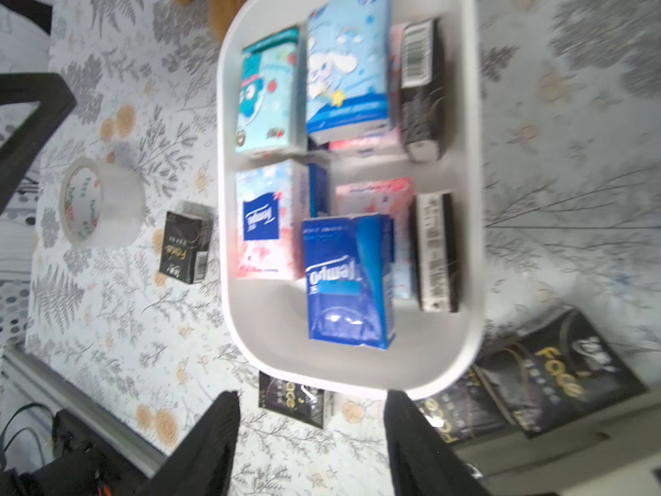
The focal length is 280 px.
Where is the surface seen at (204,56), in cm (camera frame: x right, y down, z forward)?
(-13.4, -18.9, 28.6)

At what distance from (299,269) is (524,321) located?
0.148m

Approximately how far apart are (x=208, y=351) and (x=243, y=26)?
0.903 feet

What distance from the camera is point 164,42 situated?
0.309m

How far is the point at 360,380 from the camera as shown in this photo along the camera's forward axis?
0.536ft

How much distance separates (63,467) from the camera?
0.313 m

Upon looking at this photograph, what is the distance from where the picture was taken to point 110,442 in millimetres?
338

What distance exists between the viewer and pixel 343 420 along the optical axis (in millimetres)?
233

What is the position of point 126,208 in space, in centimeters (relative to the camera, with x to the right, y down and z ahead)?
(-23.7, -4.3, 30.5)

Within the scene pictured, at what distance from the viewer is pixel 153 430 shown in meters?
0.320

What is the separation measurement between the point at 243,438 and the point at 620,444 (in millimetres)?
275

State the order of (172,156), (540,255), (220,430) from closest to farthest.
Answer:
(220,430) → (540,255) → (172,156)

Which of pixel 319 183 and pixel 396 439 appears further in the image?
pixel 319 183

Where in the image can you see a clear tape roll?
(99,201)

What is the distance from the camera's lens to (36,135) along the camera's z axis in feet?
0.420

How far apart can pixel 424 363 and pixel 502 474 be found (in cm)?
8.0

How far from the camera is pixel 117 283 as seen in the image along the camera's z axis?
13.58 inches

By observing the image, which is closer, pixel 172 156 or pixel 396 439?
pixel 396 439
